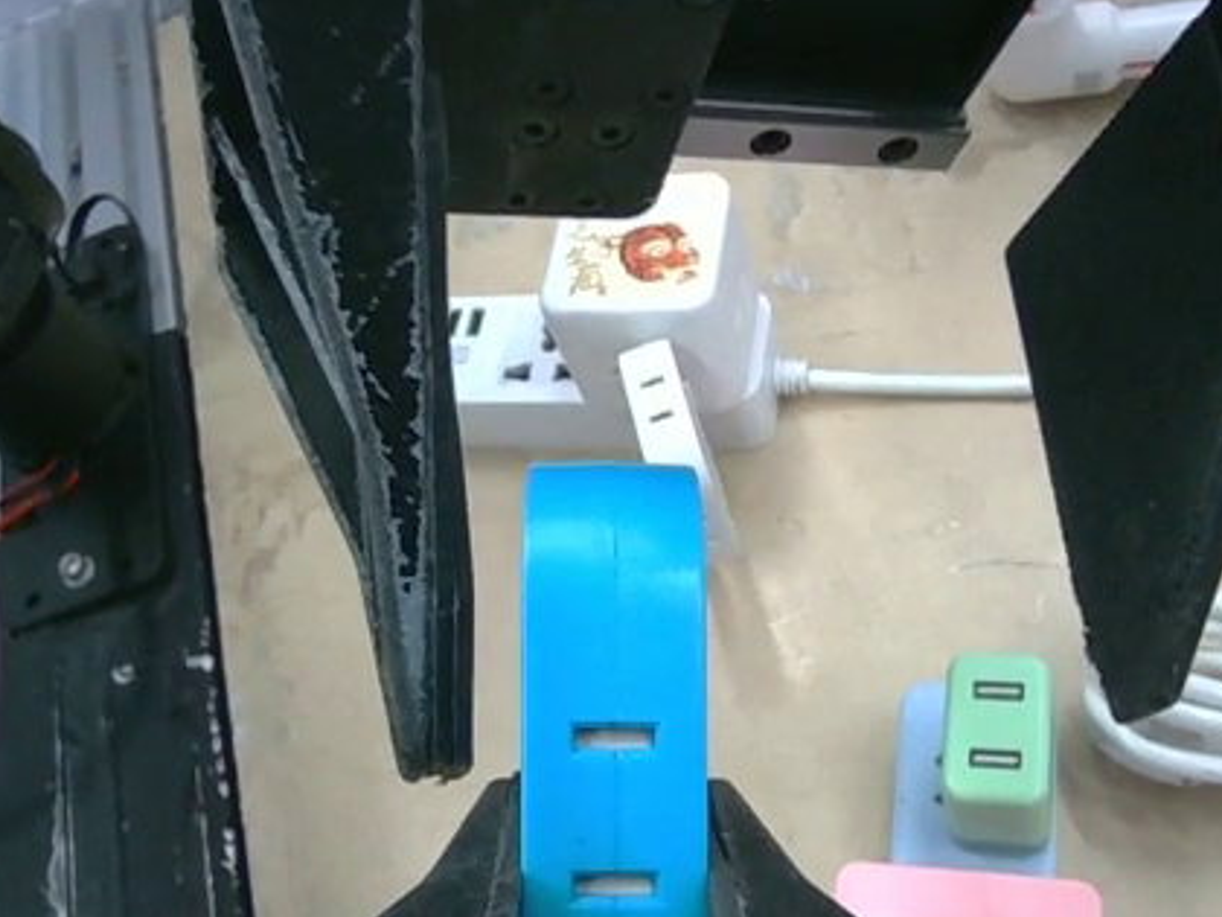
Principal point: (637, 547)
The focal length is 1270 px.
Find the green USB charger plug in the camera frame (x right, y down, z forward) and report its coordinates in cm.
(9.0, 4.6, 31.3)
